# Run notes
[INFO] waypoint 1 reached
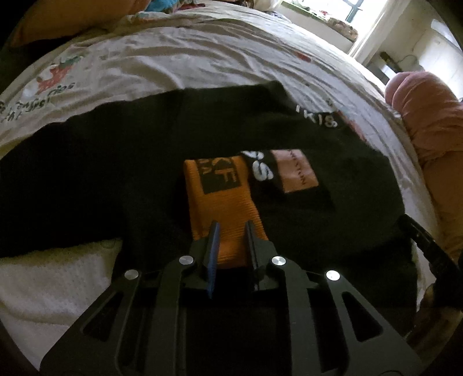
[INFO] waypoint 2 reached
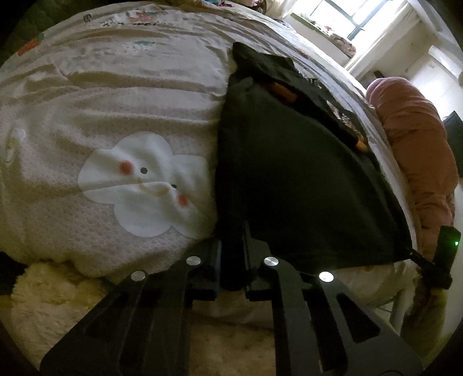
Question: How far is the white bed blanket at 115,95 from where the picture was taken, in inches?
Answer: about 4.8 inches

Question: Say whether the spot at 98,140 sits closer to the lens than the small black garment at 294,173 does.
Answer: yes

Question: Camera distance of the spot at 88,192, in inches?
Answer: about 3.4 inches

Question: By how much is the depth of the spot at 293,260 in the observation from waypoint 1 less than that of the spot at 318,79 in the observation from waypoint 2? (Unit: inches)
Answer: 12.4 inches

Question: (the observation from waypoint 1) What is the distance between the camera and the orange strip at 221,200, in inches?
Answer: about 5.1 inches

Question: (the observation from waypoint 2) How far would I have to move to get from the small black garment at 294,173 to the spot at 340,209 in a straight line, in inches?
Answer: about 2.9 inches

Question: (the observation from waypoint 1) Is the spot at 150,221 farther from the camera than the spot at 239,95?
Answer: no

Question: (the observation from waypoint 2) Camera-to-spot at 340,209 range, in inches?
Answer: about 6.6 inches

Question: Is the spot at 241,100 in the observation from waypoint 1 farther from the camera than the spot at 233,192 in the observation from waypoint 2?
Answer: yes

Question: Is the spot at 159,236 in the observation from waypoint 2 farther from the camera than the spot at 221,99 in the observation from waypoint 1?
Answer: no

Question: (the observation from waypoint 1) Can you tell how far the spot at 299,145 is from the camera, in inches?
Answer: about 7.4 inches

